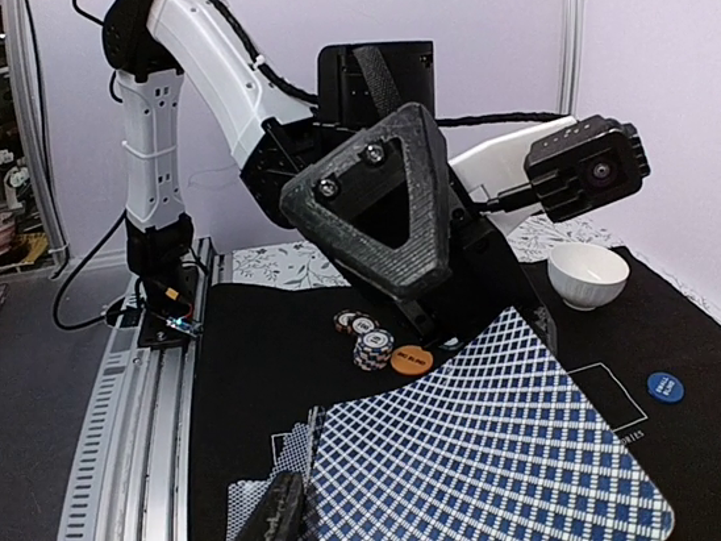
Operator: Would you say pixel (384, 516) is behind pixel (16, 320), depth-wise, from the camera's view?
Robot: Nope
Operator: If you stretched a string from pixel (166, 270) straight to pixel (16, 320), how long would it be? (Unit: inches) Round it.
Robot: About 12 in
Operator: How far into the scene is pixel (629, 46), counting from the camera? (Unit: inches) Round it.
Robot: About 25 in
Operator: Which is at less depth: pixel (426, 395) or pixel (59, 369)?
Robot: Pixel (426, 395)
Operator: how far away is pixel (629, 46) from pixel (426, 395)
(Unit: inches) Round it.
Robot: About 33 in
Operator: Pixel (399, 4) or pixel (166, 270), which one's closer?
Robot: Pixel (166, 270)
